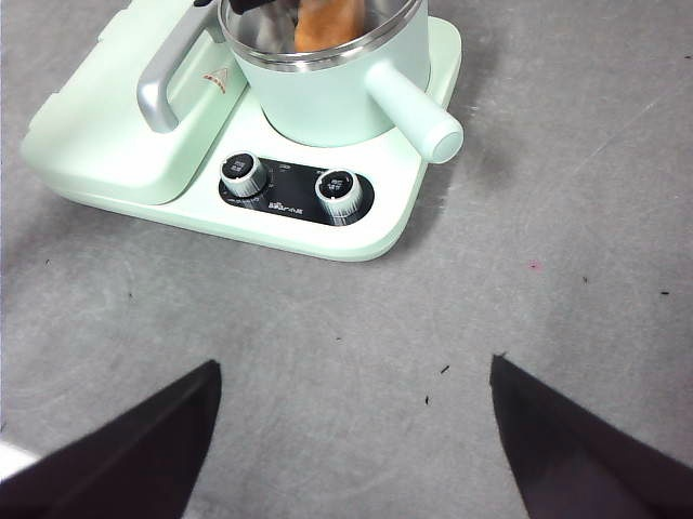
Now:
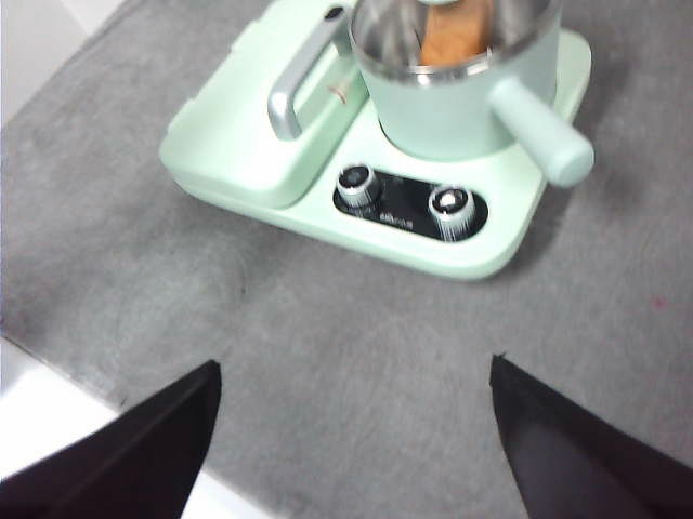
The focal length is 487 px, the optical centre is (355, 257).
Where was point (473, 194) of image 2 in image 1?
[358, 177]
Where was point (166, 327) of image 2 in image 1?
[45, 342]
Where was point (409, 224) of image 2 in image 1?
[299, 211]
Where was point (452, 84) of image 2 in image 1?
[329, 69]
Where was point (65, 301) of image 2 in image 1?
out of view
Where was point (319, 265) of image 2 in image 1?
[213, 260]
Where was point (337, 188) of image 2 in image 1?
[221, 179]
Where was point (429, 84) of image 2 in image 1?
[307, 70]
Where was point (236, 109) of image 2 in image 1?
[106, 101]
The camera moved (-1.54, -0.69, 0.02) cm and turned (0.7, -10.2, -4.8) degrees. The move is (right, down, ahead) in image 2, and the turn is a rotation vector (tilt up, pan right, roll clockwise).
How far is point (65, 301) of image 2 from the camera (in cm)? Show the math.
Same point in image 1: out of view, so can't triangulate
Depth ≈ 53.6 cm
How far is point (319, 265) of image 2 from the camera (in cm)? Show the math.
Same point in image 1: (213, 260)
Lens distortion: small
With the camera's turn undone = (213, 260) rotated by (-0.7, 10.2, 4.8) degrees = (303, 258)
Disparity in x = 303 − 319 = -16 px
Pixels from centre = 303 − 355 = -52 px
Depth = (focal length × move right − pixels from centre × move ahead) ÷ disparity = (487 × (-1.54) − (-52) × 0.02) ÷ (-16) = (-749.98 − (-1.04)) ÷ (-16) = -748.94 ÷ (-16) = 46.8 cm
